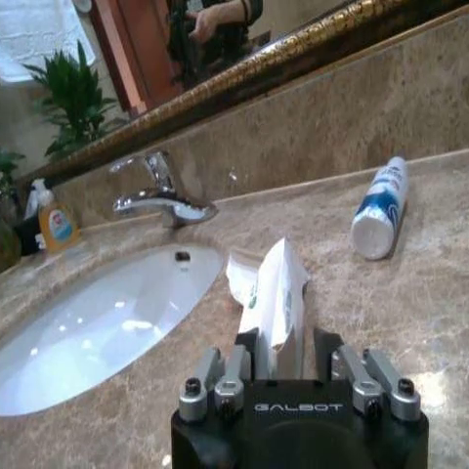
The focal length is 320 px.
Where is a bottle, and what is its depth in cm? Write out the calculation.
Position in the image: (378, 215)
Endpoints: (363, 201), (400, 213)
Size in pixels = sqrt((400 - 363)**2 + (213 - 201)**2) = 39 px
Physical size ~ 3.6 cm
Depth = focal length * physical size / size in pixels = 320 * 3.6 / 39 = 29.5 cm
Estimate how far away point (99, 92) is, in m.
1.160
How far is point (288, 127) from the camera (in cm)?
53.9
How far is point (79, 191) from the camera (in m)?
0.973
